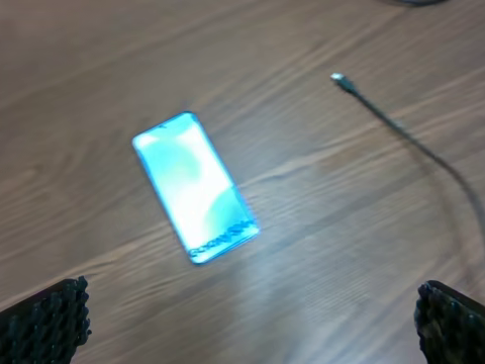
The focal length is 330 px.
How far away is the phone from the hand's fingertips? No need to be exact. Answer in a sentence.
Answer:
The Euclidean distance from the gripper fingertips to the phone is 10 in.
